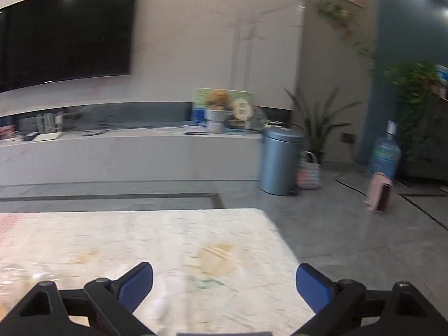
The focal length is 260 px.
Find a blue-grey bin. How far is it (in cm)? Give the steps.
Pixel: (281, 161)
Edge pixels: (261, 159), (299, 163)
Span in pixels = √((299 − 261)² + (163 − 159)²) = 38 px
Real span ≈ 23.1 cm
Distance from the camera = focal length × real span / span in pixels = 260 × 23.1 / 38 = 158.1 cm
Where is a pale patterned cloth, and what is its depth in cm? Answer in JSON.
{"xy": [215, 244], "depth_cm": 41.4}
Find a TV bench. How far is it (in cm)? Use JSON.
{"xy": [107, 150], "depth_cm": 143.1}
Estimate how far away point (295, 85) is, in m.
1.694
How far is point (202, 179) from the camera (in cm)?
164.4
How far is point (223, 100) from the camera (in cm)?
159.6
